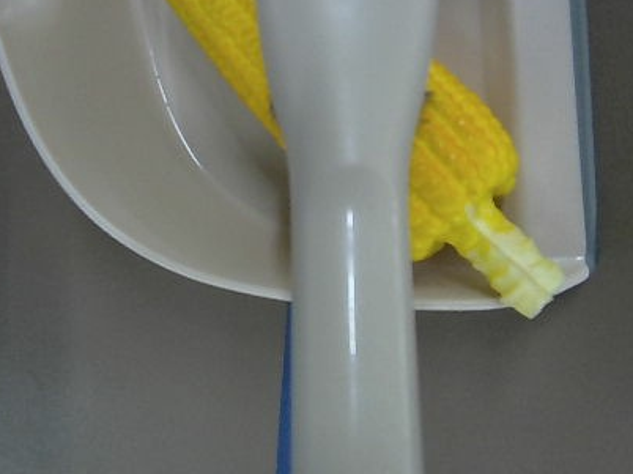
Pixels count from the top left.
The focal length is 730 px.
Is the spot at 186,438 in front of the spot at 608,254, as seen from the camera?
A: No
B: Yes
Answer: A
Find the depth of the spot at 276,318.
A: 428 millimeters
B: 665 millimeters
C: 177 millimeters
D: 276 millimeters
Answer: D
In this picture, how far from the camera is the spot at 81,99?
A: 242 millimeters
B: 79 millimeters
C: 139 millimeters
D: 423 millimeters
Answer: A
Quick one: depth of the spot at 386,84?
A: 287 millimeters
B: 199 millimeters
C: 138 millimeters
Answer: C
